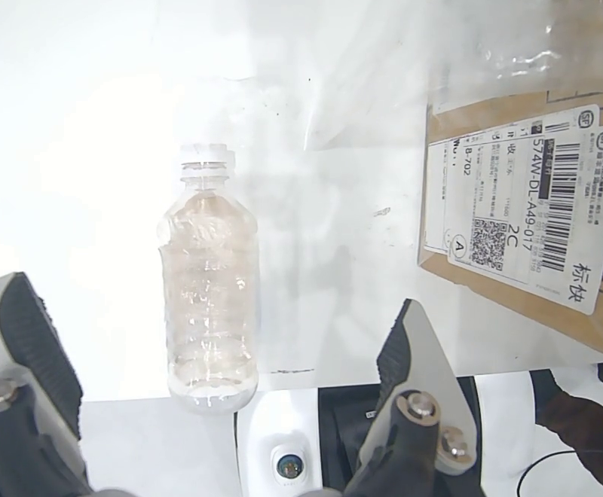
Measured from the camera, the spot at <355, 14> is 26 cm away.
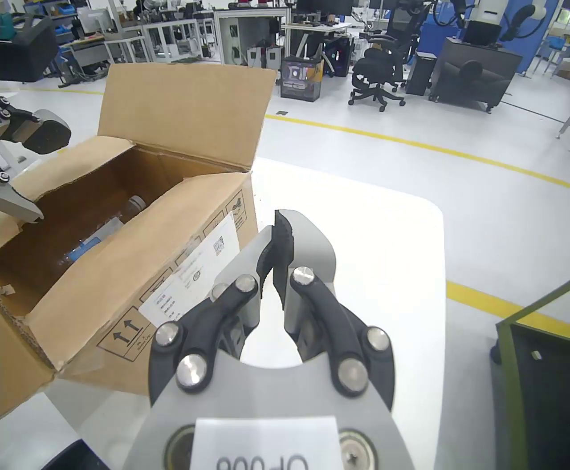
Measured from the camera, the spot at <384, 155> is 175 cm away.
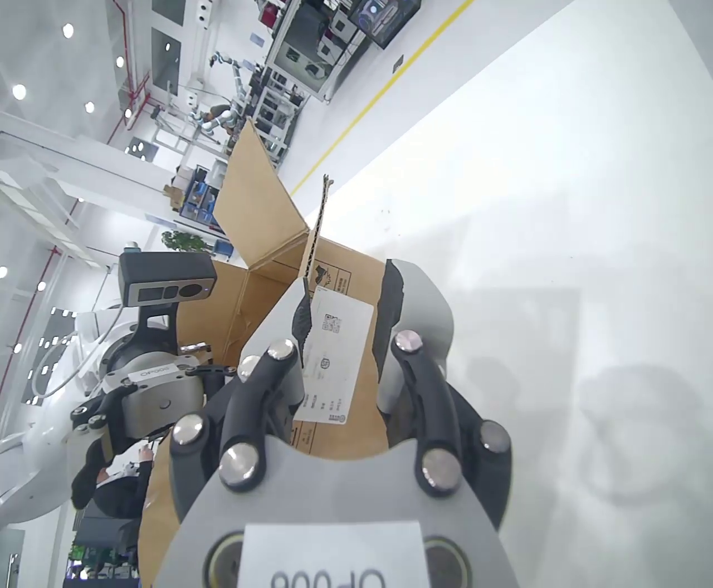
Measured from the camera, the spot at <75, 93> is 457 cm away.
